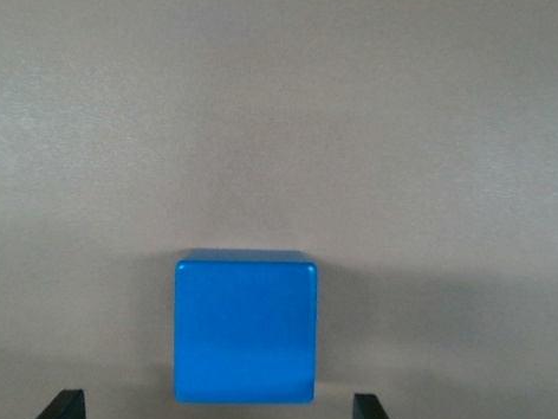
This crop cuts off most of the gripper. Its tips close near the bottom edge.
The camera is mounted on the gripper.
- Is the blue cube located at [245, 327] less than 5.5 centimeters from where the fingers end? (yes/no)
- yes
